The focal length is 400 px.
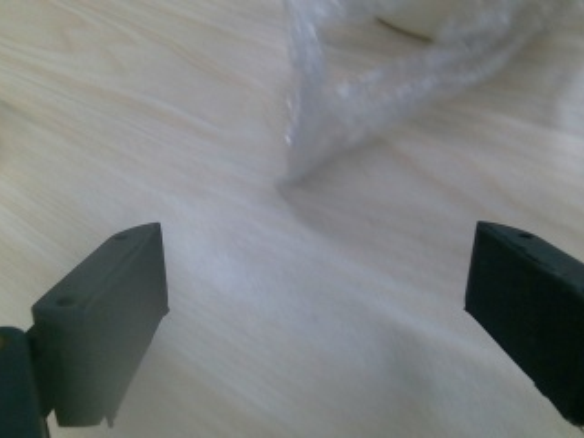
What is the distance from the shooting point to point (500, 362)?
0.134 m

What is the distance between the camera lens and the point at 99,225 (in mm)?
164

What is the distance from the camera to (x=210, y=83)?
202 millimetres

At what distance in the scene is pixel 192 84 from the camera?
0.202m

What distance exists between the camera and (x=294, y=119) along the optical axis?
0.619 feet

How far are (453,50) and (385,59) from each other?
3.4cm

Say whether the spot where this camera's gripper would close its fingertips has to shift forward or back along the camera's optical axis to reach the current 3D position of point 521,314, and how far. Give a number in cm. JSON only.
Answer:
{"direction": "back", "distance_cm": 3.2}

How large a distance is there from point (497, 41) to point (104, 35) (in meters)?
0.214

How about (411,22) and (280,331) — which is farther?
(411,22)

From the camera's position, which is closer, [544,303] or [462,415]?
[544,303]

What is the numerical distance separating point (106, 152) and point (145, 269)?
11.9 cm

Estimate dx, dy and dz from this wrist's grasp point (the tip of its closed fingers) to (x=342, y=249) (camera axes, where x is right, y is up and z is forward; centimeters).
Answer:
(1.3, -0.5, 4.3)

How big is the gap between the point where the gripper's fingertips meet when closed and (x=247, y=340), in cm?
5.0

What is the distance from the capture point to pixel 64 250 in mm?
158

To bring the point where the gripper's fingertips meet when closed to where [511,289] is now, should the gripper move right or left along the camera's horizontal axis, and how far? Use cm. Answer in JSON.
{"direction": "right", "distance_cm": 4.0}

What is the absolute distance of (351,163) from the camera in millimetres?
176

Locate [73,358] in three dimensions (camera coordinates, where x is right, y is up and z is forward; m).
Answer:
(-0.036, -0.023, 0.064)

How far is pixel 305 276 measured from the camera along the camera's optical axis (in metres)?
0.151

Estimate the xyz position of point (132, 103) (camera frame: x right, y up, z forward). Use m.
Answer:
(-0.081, 0.058, 0.197)

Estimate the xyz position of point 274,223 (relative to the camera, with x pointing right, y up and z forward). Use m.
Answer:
(-0.007, -0.002, 0.162)

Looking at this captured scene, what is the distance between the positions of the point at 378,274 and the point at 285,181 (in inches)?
2.19

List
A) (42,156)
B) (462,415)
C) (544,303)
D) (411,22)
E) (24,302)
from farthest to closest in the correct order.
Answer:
(411,22), (42,156), (24,302), (462,415), (544,303)

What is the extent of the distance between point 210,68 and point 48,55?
0.096 m

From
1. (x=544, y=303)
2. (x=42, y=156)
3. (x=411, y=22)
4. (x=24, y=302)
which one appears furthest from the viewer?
(x=411, y=22)

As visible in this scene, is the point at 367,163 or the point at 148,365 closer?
the point at 148,365

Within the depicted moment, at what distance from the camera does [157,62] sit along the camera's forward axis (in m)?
0.211

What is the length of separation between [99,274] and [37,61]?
205 mm
